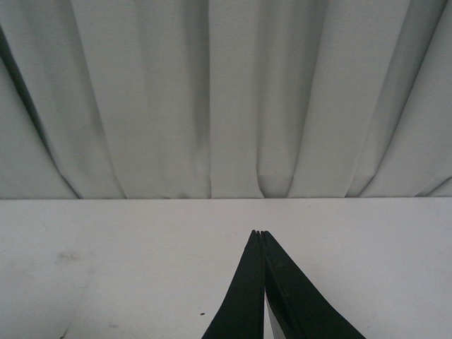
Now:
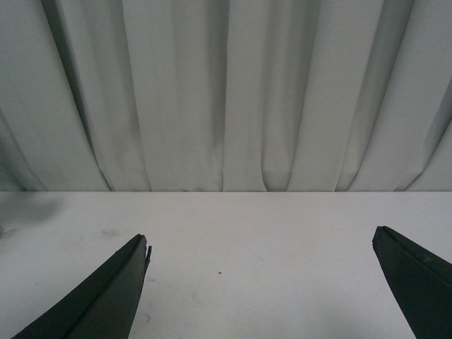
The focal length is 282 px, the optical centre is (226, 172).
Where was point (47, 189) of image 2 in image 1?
out of view
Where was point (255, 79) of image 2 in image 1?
[247, 60]
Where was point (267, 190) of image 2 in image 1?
[264, 196]
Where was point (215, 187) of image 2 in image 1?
[202, 194]
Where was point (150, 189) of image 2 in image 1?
[125, 196]
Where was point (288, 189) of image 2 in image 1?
[289, 195]
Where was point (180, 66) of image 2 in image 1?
[147, 42]
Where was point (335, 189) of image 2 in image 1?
[346, 195]
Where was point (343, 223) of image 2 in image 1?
[357, 240]
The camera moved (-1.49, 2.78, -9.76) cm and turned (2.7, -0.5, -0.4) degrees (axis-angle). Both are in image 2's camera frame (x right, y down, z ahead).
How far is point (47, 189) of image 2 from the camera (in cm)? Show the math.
Same point in image 1: out of view, so can't triangulate
Depth ≈ 57.4 cm
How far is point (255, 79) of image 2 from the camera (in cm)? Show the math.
Same point in image 1: (247, 60)
Lens distortion: small
Corrected for the turn = (247, 60) rotated by (-2.7, 0.5, 0.4) degrees = (250, 75)
Disparity in x = 250 - 255 = -5 px, too small to triangulate
Depth ≈ 40.4 cm
